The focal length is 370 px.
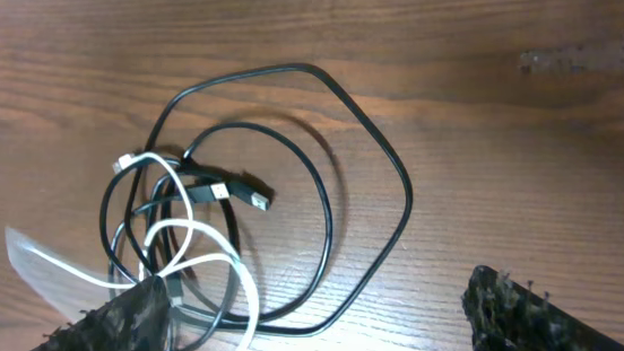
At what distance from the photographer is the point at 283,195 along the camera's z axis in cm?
27.4

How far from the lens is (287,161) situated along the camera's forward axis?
275 millimetres

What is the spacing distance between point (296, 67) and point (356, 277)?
0.160 m

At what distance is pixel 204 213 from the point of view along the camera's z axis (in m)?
0.291

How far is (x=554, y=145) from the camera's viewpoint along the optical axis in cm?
22.8

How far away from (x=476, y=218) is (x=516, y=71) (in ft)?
0.323

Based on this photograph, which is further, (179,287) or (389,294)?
(179,287)

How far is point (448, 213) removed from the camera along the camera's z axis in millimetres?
242

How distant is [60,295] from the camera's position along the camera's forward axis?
324mm

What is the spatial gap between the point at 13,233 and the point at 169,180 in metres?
0.183

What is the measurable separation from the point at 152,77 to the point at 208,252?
15.8cm

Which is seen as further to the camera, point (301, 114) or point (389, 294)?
point (301, 114)

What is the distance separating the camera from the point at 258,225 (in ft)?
0.912

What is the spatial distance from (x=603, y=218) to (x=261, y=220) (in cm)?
22.0

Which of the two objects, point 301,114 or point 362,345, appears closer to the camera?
point 362,345

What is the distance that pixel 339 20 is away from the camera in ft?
0.894

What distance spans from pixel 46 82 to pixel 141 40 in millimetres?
113

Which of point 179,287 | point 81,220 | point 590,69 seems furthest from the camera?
point 81,220

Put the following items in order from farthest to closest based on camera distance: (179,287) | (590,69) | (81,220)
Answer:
(81,220) → (179,287) → (590,69)

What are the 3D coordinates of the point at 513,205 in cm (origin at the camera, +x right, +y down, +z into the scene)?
(12.8, 1.9, 23.2)

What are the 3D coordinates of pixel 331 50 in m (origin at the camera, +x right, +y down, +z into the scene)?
(0.015, -0.093, 0.272)

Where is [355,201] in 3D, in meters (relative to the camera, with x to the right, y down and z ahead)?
(0.031, 0.018, 0.259)

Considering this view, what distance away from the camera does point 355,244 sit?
25.7 cm
